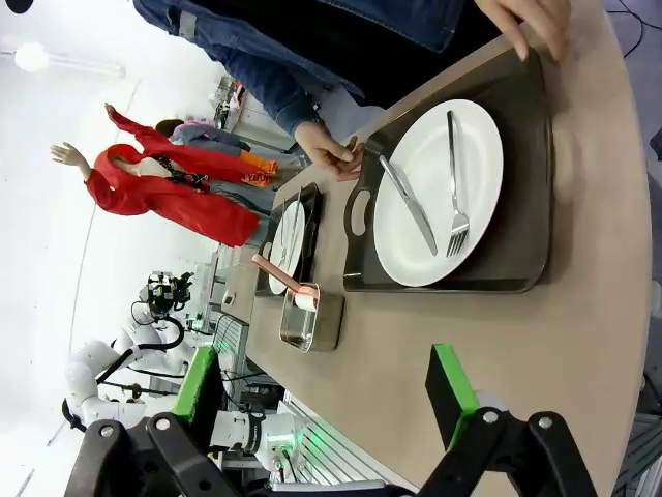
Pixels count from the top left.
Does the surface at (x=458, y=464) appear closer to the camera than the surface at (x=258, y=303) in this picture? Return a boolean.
True
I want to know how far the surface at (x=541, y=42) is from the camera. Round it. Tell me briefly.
Around 0.36 meters.
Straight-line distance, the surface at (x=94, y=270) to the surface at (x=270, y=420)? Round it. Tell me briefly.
Just about 4.04 meters.
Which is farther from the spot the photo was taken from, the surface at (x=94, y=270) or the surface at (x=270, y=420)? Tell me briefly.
The farther one is the surface at (x=94, y=270).
